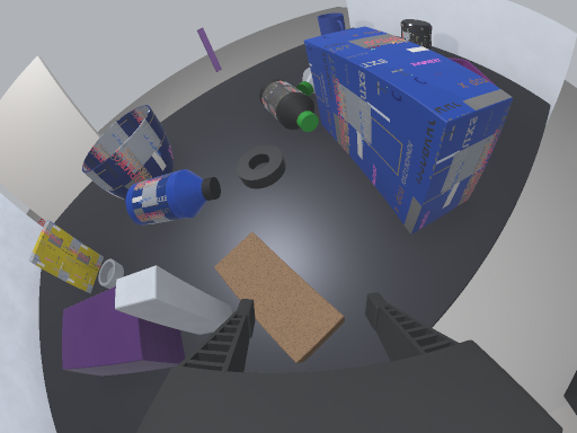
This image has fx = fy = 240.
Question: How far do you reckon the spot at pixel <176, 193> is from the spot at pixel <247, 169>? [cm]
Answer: 10.5

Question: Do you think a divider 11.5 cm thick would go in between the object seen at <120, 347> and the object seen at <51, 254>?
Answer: no

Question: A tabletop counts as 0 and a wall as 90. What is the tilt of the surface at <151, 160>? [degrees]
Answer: 81

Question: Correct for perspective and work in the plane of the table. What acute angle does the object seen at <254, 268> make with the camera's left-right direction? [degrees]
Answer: 47

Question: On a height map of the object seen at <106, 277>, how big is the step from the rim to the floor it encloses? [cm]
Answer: 1.5

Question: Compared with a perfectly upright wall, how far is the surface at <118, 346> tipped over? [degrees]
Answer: 90

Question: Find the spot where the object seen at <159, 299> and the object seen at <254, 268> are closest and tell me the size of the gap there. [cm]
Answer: 1.8

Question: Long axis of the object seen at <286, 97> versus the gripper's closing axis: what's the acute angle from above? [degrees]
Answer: 66

